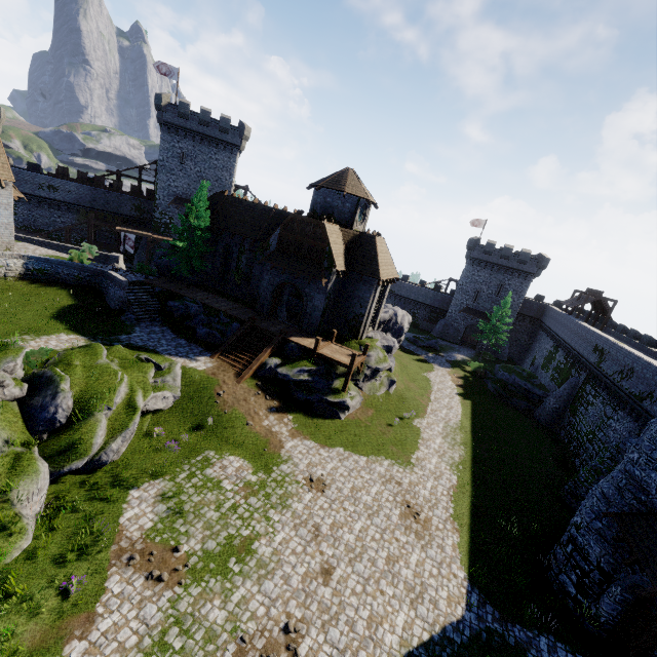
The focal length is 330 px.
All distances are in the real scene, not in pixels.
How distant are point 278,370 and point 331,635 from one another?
48.2ft

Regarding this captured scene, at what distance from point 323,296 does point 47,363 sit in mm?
17608

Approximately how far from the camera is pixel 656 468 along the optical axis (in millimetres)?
13570

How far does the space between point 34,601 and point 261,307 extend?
71.4 feet

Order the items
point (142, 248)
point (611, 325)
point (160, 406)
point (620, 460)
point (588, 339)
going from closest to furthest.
1. point (160, 406)
2. point (620, 460)
3. point (588, 339)
4. point (611, 325)
5. point (142, 248)

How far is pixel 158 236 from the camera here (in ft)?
148

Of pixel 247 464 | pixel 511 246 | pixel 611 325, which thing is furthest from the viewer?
pixel 511 246

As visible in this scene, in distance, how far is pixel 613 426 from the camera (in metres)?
23.8

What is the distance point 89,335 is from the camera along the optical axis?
22.2 meters

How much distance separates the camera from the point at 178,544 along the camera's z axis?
42.1 feet

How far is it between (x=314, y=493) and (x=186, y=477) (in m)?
6.39

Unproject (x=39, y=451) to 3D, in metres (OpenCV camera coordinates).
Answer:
(-12.19, 5.17, 13.85)

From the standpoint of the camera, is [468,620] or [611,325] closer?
[468,620]

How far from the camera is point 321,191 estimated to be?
28453 mm

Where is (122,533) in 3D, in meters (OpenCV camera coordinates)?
(-7.94, 7.90, 12.68)

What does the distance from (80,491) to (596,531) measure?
894 inches

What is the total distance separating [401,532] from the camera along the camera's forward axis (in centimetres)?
1612

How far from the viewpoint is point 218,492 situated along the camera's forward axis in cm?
1555

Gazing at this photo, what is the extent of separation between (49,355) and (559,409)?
41.6 metres

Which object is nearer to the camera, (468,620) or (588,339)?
(468,620)

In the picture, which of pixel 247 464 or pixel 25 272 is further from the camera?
pixel 25 272

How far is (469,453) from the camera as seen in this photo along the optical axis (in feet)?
80.4

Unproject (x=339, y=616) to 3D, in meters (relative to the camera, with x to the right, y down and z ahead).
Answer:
(0.39, 10.47, 11.95)
